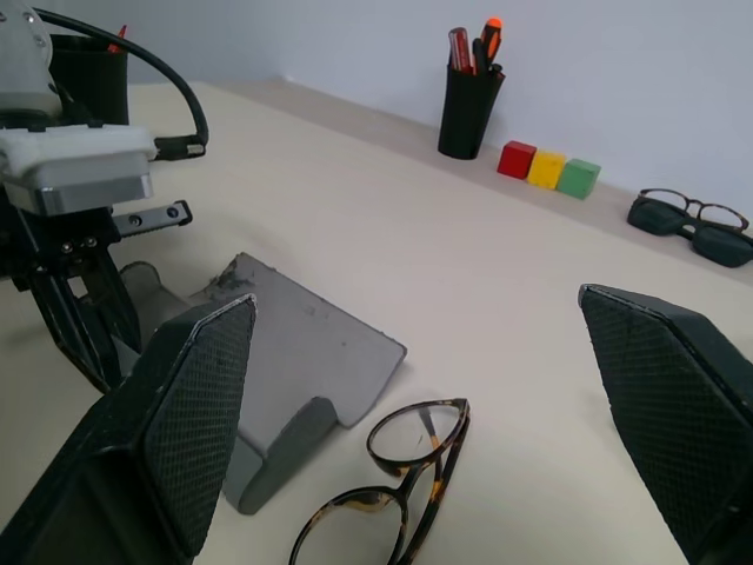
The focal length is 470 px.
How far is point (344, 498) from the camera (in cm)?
20.6
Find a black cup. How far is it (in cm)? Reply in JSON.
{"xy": [461, 128], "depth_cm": 66.9}
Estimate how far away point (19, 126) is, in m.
0.20
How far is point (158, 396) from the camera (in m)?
0.06
